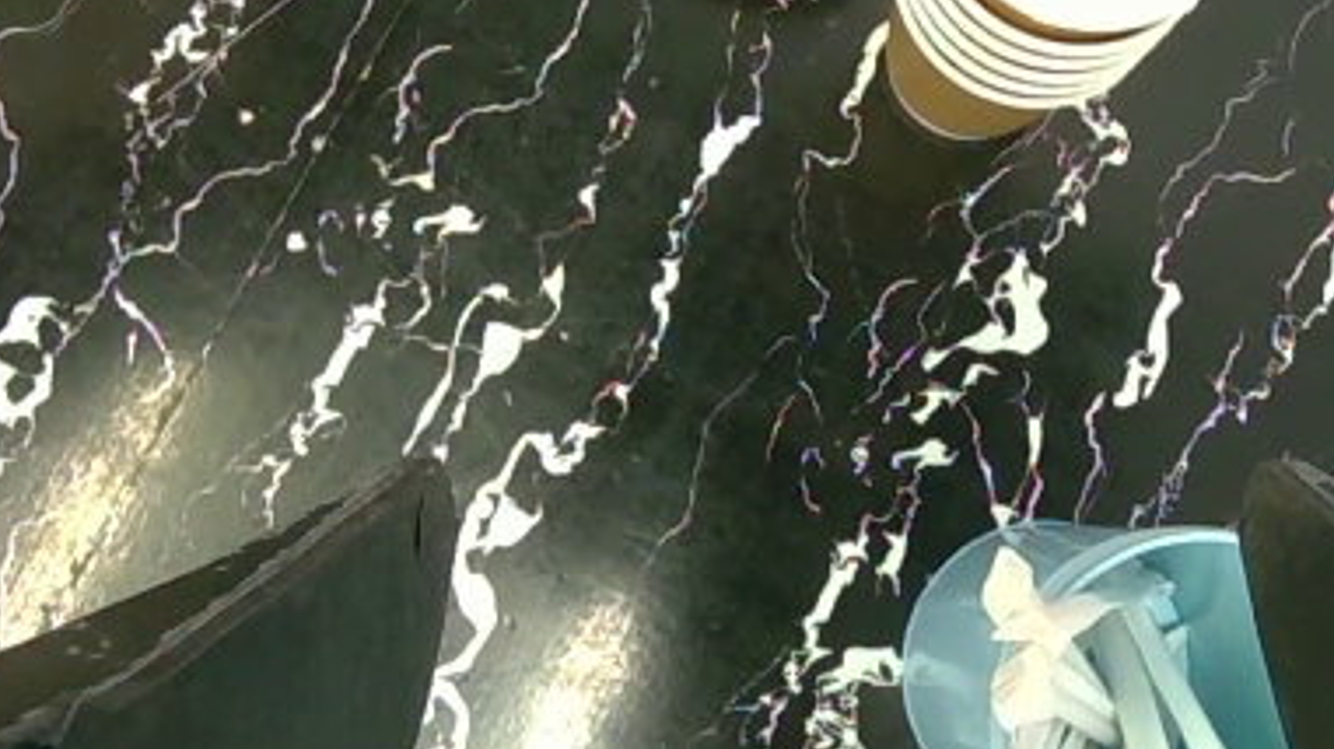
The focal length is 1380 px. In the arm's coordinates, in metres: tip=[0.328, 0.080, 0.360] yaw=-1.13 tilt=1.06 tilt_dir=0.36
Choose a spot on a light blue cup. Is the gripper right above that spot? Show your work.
Light blue cup: at (954, 652)
Spot straight below the gripper: (714, 543)
Gap right in the image ≈ 0.080 m
Gap up in the image ≈ -0.037 m
Image right, in the arm's axes = (cos(yaw), sin(yaw)) = (cos(-1.13), sin(-1.13)) = (0.427, -0.904)
Image up, in the arm's axes = (-sin(yaw), cos(yaw)) = (0.904, 0.427)
Move = gap right × image right + gap up × image up = 0.080 × (0.427, -0.904) + (-0.037) × (0.904, 0.427) = (0.001, -0.088) m
Target = tip + move = (0.328, 0.080) + (0.001, -0.088) = (0.329, -0.008) m
Distance to move = √(0.001² + (-0.088)²) = 0.088 m
Lined up (within 0.02 m)? 0.088 ≥ 0.02, so no
